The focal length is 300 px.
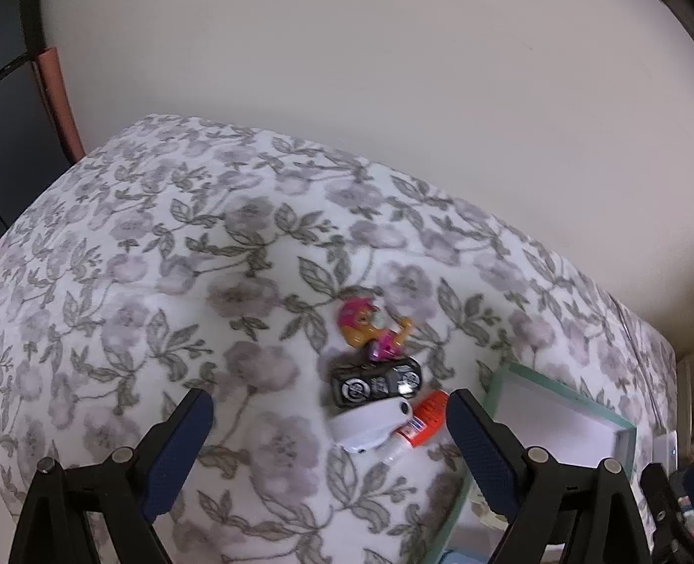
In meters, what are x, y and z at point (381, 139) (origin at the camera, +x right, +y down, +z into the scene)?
(0.055, -0.219, 0.429)

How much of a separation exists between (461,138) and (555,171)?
0.14m

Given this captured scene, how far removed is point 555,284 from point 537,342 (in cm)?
11.1

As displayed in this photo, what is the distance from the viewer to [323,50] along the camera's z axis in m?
0.36

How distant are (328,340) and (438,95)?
0.35 m

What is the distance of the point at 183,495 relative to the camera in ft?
0.57

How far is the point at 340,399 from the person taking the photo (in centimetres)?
21.9

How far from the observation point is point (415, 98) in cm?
36.0

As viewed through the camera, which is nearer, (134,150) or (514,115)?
(514,115)

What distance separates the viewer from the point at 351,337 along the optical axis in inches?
9.83

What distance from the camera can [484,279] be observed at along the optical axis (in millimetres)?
331

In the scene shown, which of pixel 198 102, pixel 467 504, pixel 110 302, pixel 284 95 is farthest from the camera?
pixel 198 102

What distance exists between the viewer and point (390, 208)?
38.5 centimetres

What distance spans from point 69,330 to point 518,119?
0.60m

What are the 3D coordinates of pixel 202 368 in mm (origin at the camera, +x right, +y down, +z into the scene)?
(-128, 76, 240)

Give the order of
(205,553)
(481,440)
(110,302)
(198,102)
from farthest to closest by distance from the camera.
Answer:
(198,102)
(110,302)
(205,553)
(481,440)

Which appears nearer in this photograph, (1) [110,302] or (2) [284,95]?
(1) [110,302]

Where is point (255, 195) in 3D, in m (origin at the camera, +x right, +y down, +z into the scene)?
(-0.119, -0.115, 0.377)

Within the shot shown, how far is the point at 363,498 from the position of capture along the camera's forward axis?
193 mm

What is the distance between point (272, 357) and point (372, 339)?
0.293ft

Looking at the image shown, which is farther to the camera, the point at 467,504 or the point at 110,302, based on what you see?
the point at 110,302

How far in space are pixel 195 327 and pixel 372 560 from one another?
262 millimetres

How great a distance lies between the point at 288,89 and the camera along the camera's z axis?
0.43 metres
